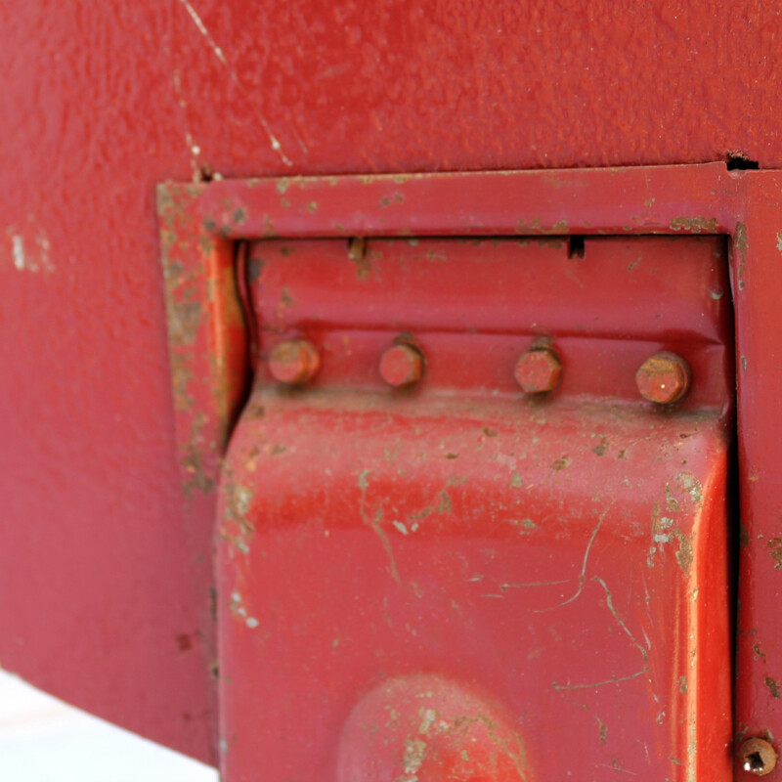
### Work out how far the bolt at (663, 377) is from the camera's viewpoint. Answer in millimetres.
310

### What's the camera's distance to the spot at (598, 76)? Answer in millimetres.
309

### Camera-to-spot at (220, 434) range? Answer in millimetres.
359

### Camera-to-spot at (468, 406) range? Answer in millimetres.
335

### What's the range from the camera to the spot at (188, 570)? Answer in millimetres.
371

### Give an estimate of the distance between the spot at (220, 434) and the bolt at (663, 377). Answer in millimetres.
110

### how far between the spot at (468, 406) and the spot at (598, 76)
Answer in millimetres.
78

